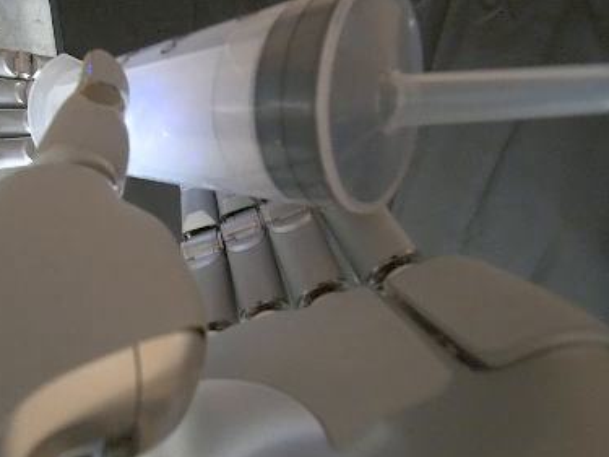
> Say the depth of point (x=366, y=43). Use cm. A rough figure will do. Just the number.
8
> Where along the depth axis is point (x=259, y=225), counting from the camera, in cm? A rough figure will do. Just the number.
12
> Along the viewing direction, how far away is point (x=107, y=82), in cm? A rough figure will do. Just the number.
9
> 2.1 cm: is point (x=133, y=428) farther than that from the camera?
Yes
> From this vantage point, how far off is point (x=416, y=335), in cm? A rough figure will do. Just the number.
7
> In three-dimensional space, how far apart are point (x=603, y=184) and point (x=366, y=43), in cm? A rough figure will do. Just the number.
53
